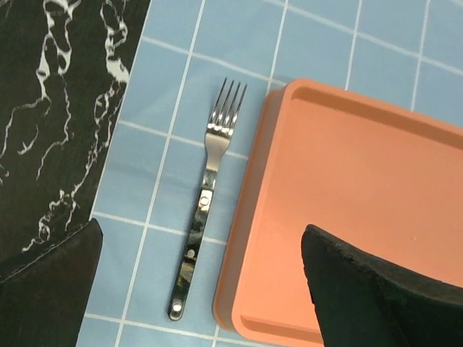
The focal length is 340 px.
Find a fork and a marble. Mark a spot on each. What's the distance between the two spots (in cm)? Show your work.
Fork: pixel (221, 121), depth ≈ 31.2 cm
Marble: pixel (33, 54), depth ≈ 28.7 cm
Difference in the image plane ≈ 17.0 cm
Depth difference = 31.2 - 28.7 = 2.5 cm
Total distance = sqrt(difference in the image plane^2 + depth difference^2) = sqrt(17.0^2 + 2.5^2) = 17.2 cm
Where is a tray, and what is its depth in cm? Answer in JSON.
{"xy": [387, 177], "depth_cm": 32.8}
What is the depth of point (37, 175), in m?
0.278
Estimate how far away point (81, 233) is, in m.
0.131
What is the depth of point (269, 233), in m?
0.299
